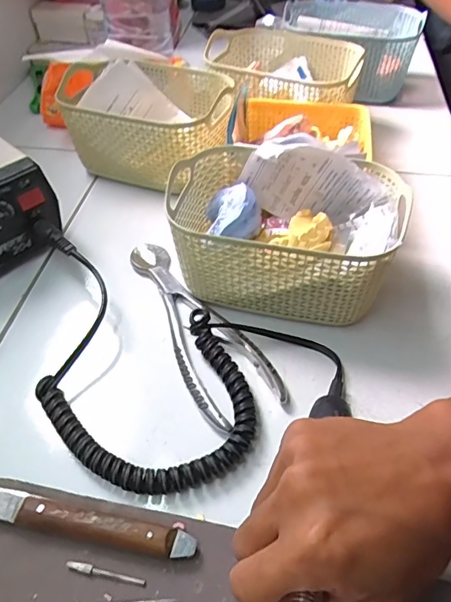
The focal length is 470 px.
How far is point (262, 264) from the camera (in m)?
0.327
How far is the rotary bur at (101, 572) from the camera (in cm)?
25.3
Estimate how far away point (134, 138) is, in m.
0.454
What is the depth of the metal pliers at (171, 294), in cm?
36.7
